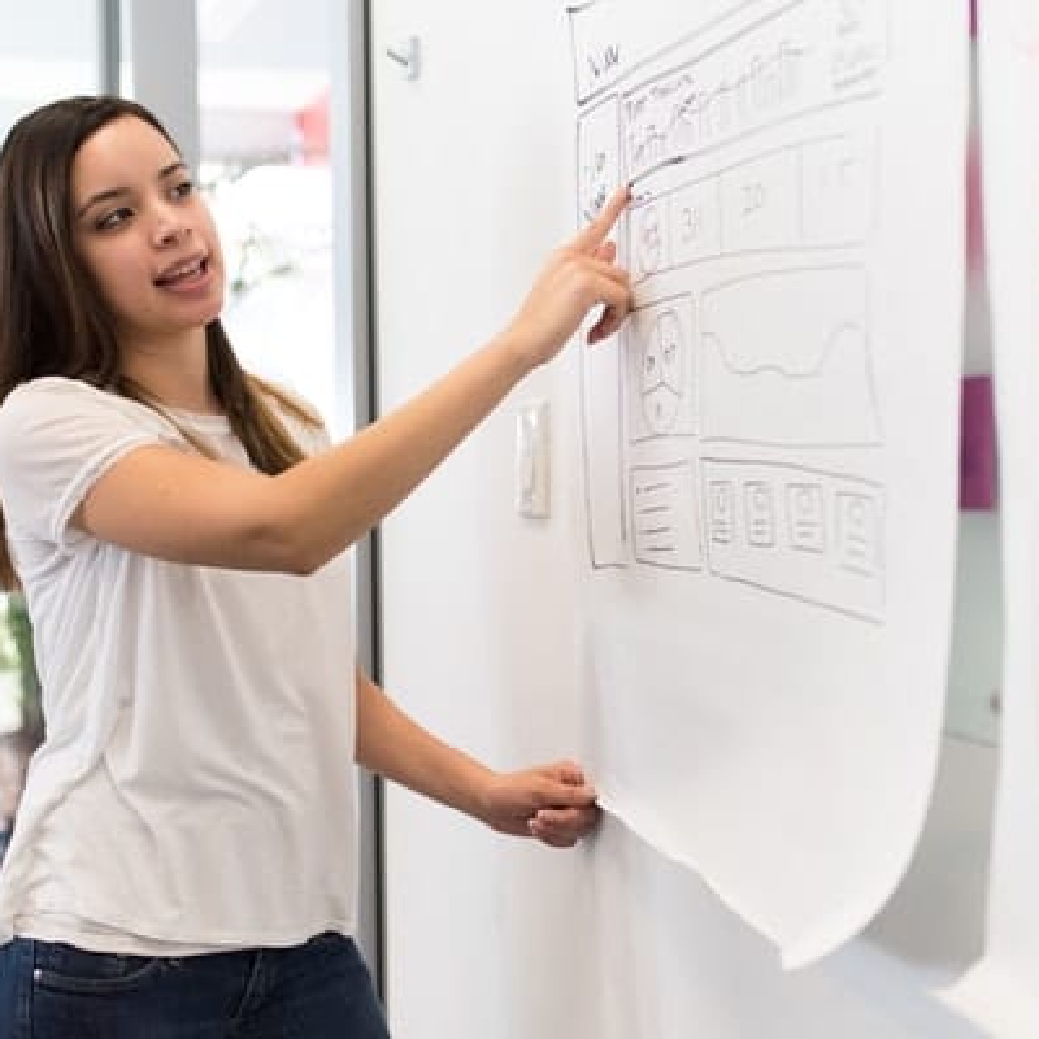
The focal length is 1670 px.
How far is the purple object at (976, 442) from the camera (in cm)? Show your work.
Opposite edges: (979, 374), (979, 511)
Real size ≈ 6.4 cm
Apparent size = 511 − 374 = 137 px
Depth = focal length × real size ÷ apparent size = 1670 × 6.4 ÷ 137 = 78.0 cm
